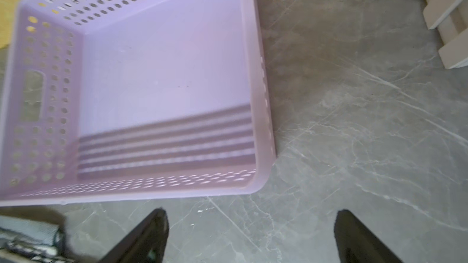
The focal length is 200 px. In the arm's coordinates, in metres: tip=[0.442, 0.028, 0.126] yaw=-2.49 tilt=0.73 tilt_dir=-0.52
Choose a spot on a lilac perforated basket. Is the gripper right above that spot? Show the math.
Lilac perforated basket: pixel (137, 37)
Where the gripper would land: (285, 182)
Error right in the image ~ -0.218 m
Error up in the image ~ 0.185 m
Image right, in the arm's axes = (cos(yaw), sin(yaw)) = (cos(-2.49), sin(-2.49)) = (-0.795, -0.606)
Image up, in the arm's axes = (-sin(yaw), cos(yaw)) = (0.606, -0.795)
Move = error right * image right + error up * image up = -0.218 * (-0.795, -0.606) + 0.185 * (0.606, -0.795) = (0.285, -0.015) m
Goal = tip + move = (0.442, 0.028) + (0.285, -0.015) = (0.727, 0.013) m
Length of the move = sqrt(0.285**2 + (-0.015)**2) = 0.285 m
Lined up (within 0.02 m)? 0.285 >= 0.02, so no
